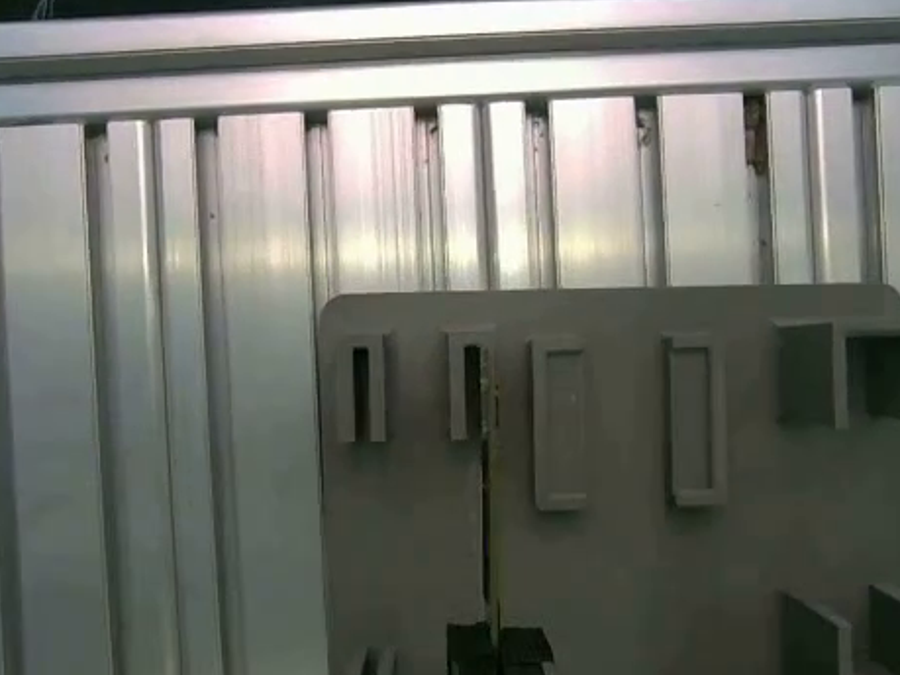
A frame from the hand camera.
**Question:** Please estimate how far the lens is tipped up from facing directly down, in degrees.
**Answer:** 2°

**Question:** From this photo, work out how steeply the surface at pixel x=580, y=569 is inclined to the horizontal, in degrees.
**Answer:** 1°

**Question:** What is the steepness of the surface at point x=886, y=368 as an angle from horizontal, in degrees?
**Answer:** 88°

